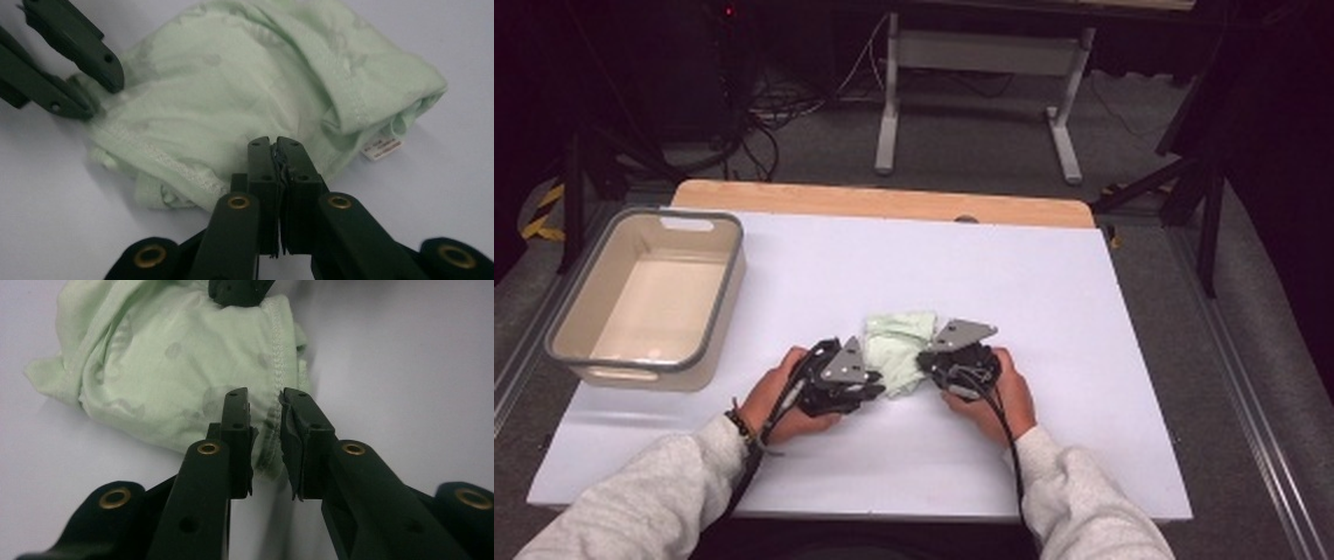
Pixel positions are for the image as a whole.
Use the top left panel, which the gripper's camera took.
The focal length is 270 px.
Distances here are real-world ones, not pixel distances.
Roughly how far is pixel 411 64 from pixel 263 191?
0.067 m

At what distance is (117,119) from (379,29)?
17.3cm

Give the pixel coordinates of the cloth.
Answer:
(247,74)

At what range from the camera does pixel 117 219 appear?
0.100m

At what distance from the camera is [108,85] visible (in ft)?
0.357

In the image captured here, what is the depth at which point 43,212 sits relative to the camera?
0.098 meters

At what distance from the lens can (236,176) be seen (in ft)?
0.272

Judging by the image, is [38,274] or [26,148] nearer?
[38,274]

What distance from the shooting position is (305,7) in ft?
0.332

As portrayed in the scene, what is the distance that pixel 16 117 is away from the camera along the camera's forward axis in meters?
0.116

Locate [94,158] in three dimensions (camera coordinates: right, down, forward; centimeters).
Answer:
(-5.9, 0.7, 10.2)

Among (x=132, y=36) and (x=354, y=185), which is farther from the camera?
(x=132, y=36)

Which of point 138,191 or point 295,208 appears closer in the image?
point 295,208

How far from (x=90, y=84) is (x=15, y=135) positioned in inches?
1.43

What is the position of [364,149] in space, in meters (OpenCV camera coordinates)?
(0.055, 0.004, 0.124)

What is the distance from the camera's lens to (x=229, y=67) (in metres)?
0.097

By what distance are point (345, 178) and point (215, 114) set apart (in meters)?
0.067

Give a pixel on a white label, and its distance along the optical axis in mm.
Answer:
(382,145), 125 mm

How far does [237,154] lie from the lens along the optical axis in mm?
90
